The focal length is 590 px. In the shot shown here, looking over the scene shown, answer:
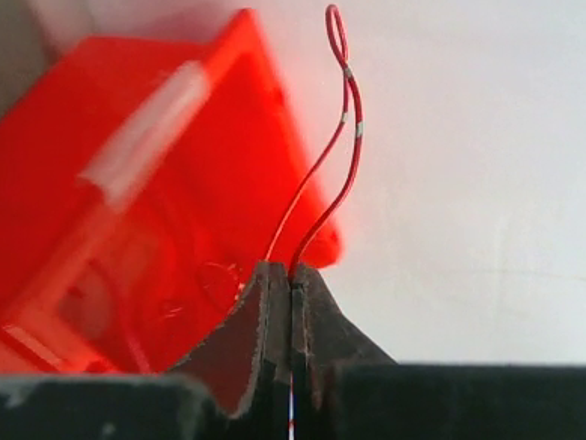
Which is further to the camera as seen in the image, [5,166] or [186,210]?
[186,210]

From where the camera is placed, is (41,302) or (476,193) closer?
(41,302)

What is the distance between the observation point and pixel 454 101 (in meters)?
0.197

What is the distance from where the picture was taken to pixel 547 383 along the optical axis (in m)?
0.034

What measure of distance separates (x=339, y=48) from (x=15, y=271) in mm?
124

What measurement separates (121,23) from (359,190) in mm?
121

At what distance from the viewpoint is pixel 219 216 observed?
0.293m

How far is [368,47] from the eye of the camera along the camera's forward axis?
197 mm

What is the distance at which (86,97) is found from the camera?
19.5cm

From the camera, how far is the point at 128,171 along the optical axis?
0.501 feet

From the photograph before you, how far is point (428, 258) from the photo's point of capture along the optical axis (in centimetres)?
26.4

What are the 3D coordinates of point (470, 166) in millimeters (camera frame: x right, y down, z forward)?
(65, -20, 213)

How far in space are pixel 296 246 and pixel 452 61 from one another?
0.126 meters

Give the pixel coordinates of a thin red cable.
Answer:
(357, 128)

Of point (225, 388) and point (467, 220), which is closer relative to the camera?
point (225, 388)

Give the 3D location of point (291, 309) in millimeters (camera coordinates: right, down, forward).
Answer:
(0, 16, 110)

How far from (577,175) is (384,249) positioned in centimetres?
9.9

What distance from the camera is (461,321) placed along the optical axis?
28.6cm
